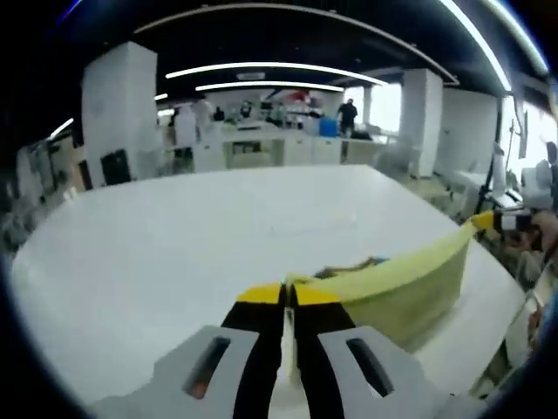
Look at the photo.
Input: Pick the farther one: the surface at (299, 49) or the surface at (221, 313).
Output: The surface at (299, 49)
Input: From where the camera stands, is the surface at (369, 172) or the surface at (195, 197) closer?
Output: The surface at (195, 197)
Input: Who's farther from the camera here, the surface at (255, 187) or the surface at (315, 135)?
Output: The surface at (315, 135)
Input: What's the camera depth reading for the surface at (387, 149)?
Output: Approximately 2498 mm
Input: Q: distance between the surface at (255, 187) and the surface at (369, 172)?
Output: Approximately 686 mm
